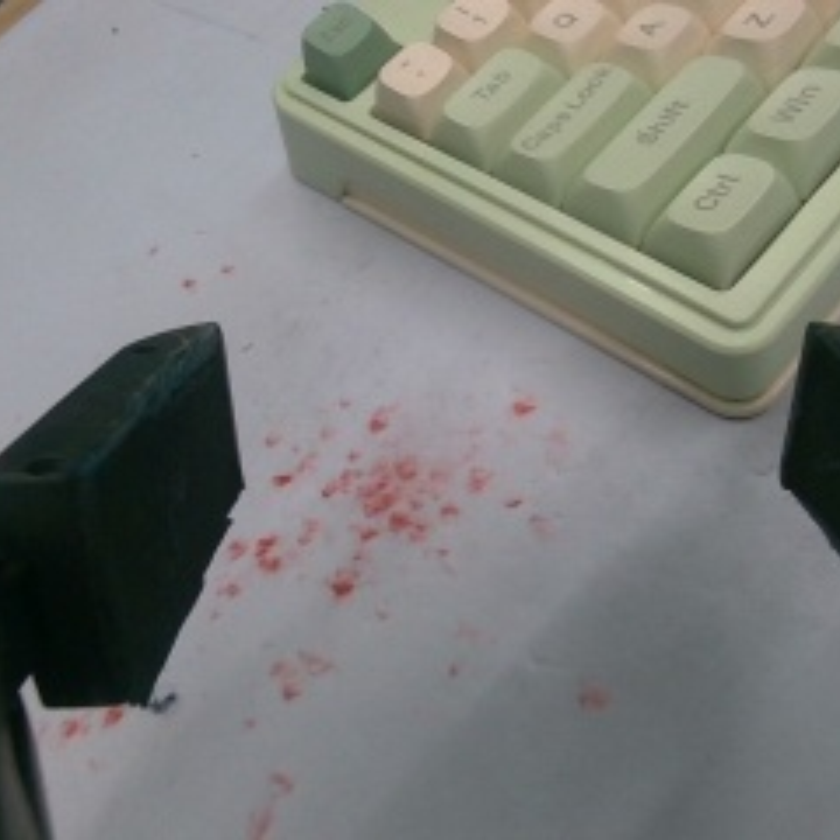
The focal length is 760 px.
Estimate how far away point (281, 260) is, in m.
0.203
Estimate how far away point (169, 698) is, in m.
0.148
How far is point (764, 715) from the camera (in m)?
0.114
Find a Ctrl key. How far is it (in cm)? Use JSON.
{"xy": [722, 218], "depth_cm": 12.6}
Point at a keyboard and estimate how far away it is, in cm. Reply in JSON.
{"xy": [677, 162], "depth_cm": 13.6}
